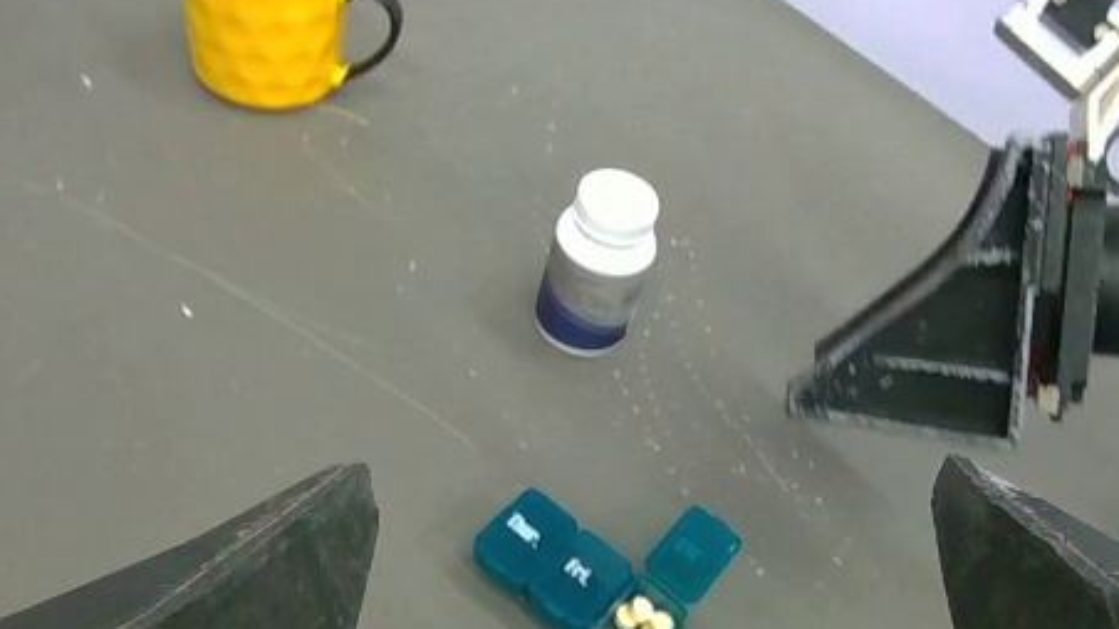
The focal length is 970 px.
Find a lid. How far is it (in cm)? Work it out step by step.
Position in the image: (694, 550)
Edges: (661, 593), (721, 518)
Size in pixels = √((721 − 661)² + (593 − 518)²) = 96 px
Real size ≈ 4.3 cm
Distance = focal length × real size / size in pixels = 970 × 4.3 / 96 = 43.4 cm
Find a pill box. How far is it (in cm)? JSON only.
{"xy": [583, 578], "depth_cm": 39.2}
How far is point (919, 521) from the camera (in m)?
0.491
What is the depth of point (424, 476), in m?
0.432
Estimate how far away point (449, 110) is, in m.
0.613
